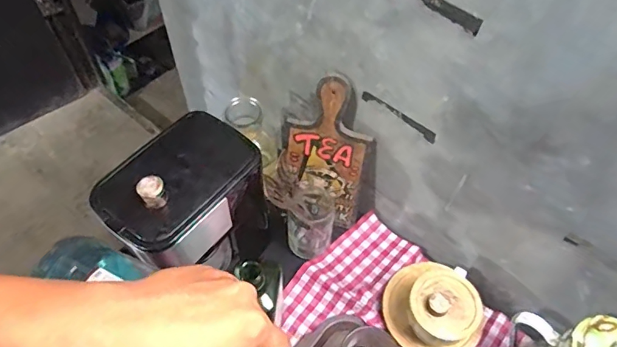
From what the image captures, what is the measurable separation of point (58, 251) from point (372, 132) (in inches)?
17.93

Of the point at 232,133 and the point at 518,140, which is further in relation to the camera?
the point at 232,133

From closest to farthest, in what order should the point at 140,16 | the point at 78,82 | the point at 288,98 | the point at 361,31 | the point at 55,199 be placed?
the point at 361,31
the point at 288,98
the point at 55,199
the point at 78,82
the point at 140,16

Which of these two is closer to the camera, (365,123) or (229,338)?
(229,338)

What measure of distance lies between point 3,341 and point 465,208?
577mm

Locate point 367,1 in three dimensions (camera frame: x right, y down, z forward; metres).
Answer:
(0.072, -0.209, 0.544)

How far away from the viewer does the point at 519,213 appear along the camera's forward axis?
1.954ft

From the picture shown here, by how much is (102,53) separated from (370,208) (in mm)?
2132

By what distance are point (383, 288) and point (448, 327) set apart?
0.135 metres

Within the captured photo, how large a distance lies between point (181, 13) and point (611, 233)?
0.805 metres

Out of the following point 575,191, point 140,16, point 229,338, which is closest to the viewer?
point 229,338

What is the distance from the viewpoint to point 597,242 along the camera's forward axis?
533 mm

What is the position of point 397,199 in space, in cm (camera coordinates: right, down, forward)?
(15.5, 4.6, 78.1)

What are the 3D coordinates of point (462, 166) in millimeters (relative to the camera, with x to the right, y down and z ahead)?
(213, -10, 615)

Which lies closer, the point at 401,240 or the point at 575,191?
the point at 575,191

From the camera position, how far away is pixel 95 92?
2101 millimetres

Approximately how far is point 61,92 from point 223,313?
2.077 meters

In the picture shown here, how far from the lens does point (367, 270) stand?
788mm

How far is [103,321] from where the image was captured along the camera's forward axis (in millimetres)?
252

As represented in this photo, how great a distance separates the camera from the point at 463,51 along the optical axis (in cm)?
49.9

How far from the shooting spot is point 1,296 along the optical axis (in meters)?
0.262

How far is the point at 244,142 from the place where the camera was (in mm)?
607

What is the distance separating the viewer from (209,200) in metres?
0.566
